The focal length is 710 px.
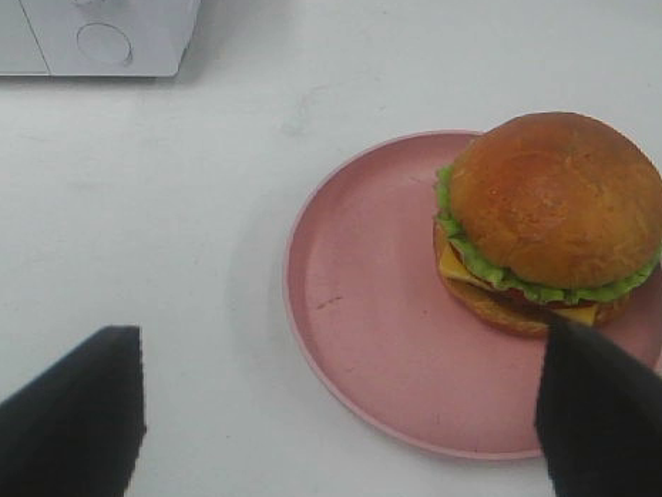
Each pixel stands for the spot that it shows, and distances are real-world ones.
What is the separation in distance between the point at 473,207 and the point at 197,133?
0.23 meters

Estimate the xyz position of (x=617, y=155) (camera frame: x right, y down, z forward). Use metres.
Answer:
(0.141, -0.046, 0.347)

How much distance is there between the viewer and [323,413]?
1.226 ft

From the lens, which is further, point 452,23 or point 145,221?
point 452,23

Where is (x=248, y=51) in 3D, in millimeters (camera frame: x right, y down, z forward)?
(-66, -156, 556)

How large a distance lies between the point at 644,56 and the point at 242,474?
1.410 feet

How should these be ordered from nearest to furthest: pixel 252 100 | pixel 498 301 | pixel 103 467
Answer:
1. pixel 103 467
2. pixel 498 301
3. pixel 252 100

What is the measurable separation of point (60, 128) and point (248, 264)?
18.7 cm

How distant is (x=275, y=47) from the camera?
0.56m

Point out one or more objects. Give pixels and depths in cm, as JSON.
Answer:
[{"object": "pink plate", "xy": [369, 284], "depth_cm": 41.9}, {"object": "burger", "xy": [551, 220], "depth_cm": 33.7}]

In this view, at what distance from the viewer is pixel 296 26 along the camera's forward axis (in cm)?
57.5

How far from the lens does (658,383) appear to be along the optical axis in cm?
9.8

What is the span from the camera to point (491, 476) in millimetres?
353

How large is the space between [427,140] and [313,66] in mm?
139

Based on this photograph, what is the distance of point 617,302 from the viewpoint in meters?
0.38

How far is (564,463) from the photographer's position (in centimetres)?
11.4

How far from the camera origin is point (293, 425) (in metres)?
0.37

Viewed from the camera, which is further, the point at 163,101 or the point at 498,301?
the point at 163,101
